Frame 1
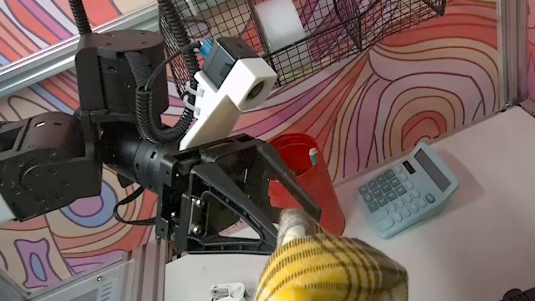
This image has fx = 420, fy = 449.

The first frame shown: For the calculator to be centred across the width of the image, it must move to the left.
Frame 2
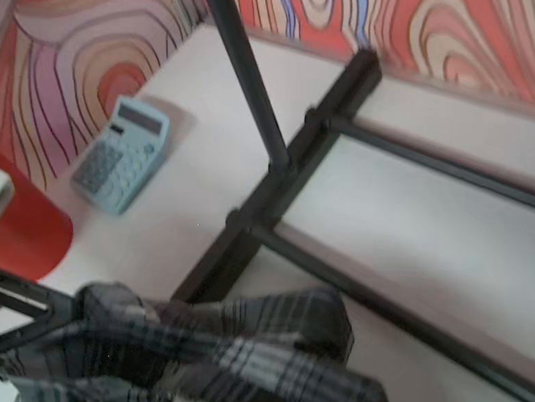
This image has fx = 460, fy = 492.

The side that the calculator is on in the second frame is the left.
